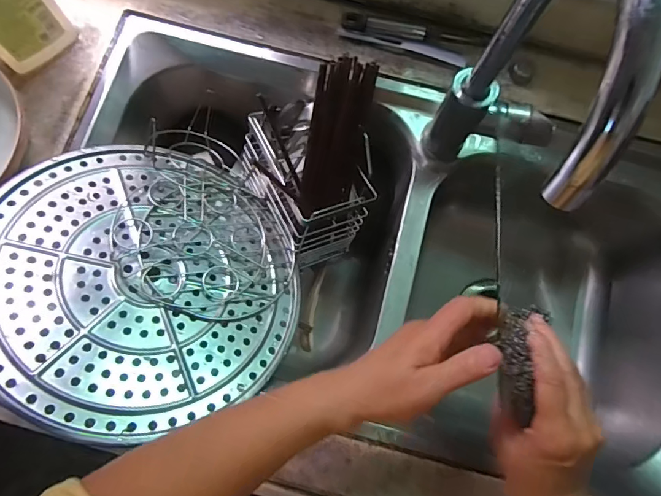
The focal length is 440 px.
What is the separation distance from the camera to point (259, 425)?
0.304m

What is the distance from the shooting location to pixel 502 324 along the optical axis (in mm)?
324

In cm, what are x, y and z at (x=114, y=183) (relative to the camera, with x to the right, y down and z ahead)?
(-24.6, -7.4, 48.9)

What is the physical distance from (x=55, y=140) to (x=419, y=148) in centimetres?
42.3

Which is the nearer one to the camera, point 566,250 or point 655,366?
point 655,366

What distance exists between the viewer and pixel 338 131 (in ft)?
1.570

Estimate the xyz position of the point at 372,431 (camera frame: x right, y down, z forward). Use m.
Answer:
(0.049, 0.218, 0.519)

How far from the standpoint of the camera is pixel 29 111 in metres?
0.503

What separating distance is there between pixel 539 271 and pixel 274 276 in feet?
1.299

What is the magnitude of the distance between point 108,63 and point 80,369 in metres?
0.357

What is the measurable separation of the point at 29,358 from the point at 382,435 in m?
0.375

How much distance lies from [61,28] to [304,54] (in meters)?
0.279

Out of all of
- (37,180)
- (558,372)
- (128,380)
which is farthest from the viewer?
(37,180)

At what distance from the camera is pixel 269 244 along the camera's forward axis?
1.728ft

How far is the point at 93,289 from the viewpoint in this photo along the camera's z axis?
1.402ft

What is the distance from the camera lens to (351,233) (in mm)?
572

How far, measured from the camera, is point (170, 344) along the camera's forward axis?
0.432 m

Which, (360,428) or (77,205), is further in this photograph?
(360,428)

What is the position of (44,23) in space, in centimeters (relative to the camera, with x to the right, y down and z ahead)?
(-31.3, -24.5, 46.8)

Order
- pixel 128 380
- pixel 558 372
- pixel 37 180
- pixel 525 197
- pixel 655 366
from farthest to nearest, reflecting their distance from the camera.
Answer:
pixel 525 197, pixel 655 366, pixel 37 180, pixel 128 380, pixel 558 372

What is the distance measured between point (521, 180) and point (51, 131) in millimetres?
594

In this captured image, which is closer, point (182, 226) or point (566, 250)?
point (182, 226)

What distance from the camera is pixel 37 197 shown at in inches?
17.55
